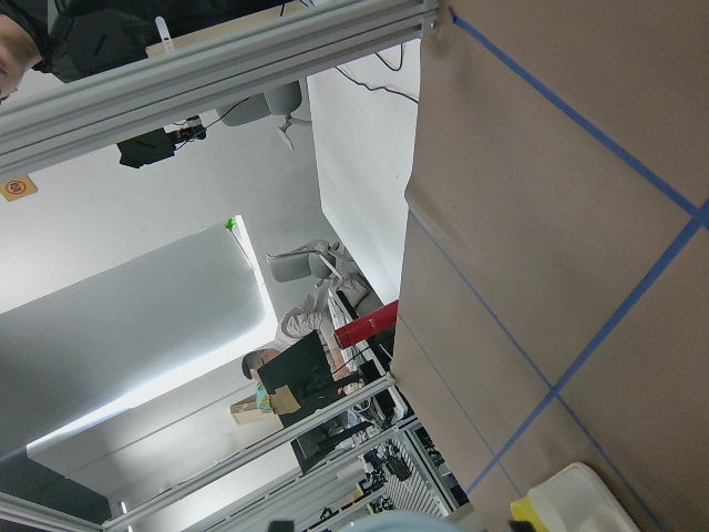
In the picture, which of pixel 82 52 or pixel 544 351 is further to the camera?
pixel 82 52

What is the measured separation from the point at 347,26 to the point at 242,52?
121 millimetres

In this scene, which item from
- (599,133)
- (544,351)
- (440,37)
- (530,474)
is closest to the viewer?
(599,133)

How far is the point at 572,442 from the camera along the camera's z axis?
767 millimetres

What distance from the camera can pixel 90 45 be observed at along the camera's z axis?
3.440 feet

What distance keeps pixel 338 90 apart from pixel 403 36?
2.345ft

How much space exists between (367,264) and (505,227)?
104.6 centimetres

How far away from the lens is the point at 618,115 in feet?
1.475

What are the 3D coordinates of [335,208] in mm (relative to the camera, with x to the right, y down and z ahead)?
(-72, -193, 1786)

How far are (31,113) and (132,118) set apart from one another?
8.7 cm

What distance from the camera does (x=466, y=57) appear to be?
1.980ft

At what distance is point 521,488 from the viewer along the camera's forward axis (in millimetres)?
1029

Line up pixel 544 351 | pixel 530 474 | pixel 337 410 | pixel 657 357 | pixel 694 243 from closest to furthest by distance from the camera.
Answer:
pixel 694 243
pixel 657 357
pixel 544 351
pixel 530 474
pixel 337 410

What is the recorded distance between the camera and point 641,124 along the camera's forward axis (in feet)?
1.416

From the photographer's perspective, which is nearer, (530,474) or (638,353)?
(638,353)

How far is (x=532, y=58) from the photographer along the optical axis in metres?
0.513

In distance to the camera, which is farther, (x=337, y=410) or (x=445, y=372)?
(x=337, y=410)

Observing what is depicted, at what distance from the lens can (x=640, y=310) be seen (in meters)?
0.525

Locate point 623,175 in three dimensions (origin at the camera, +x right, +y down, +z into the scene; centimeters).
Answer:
(24.7, -8.2, 47.3)

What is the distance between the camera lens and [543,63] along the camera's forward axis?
19.76 inches

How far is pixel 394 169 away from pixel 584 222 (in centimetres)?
69.1

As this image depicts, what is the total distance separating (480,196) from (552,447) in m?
0.432

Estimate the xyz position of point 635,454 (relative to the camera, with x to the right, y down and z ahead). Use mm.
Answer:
(348, 238, 637)
